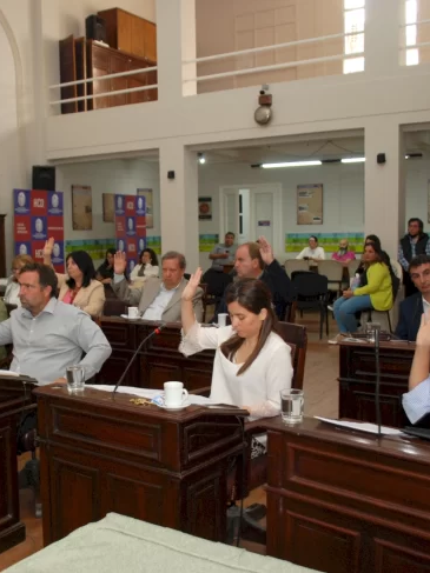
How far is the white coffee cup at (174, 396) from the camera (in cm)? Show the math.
Endpoints: (175, 381), (175, 409)
True size ≈ 10.5 cm
Apparent size = 409 − 381 = 28 px
Focal length ≈ 650 px
Depth = focal length × true size ÷ apparent size = 650 × 10.5 ÷ 28 = 243.8 cm
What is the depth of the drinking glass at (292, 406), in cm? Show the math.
Endpoints: (292, 388), (292, 423)
True size ≈ 12.1 cm
Apparent size = 423 − 388 = 35 px
Depth = focal length × true size ÷ apparent size = 650 × 12.1 ÷ 35 = 224.7 cm
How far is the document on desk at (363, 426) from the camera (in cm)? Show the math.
Endpoints: (313, 417), (403, 435)
True size ≈ 30.7 cm
Apparent size = √((403 − 313)² + (435 − 417)²) = 92 px
Depth = focal length × true size ÷ apparent size = 650 × 30.7 ÷ 92 = 216.9 cm
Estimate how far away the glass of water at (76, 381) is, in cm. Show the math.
Endpoints: (74, 365), (76, 393)
True size ≈ 12.1 cm
Apparent size = √((76 − 74)² + (393 − 365)²) = 28 px
Depth = focal length × true size ÷ apparent size = 650 × 12.1 ÷ 28 = 280.9 cm
